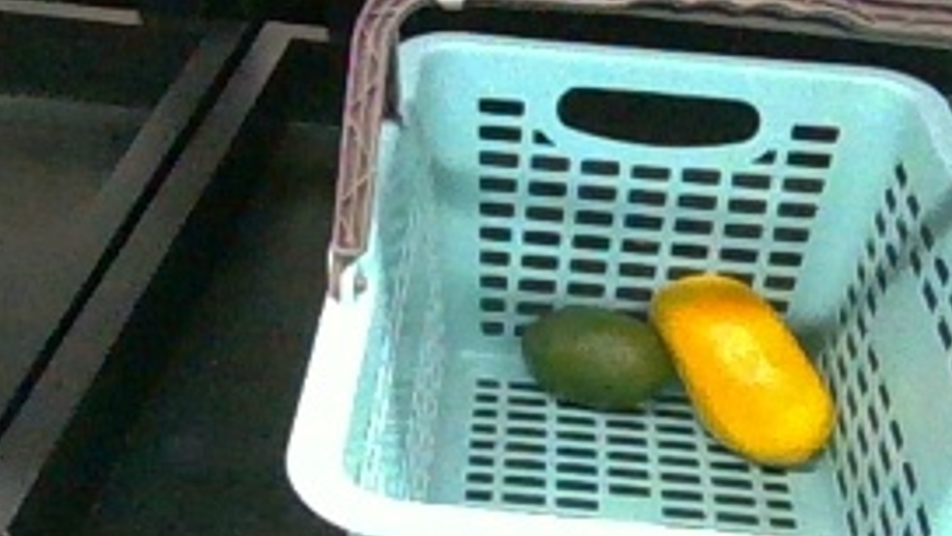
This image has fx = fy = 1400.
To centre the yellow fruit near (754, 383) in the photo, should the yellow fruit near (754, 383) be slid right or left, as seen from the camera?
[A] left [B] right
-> A
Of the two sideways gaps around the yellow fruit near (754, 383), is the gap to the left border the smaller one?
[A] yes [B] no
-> B
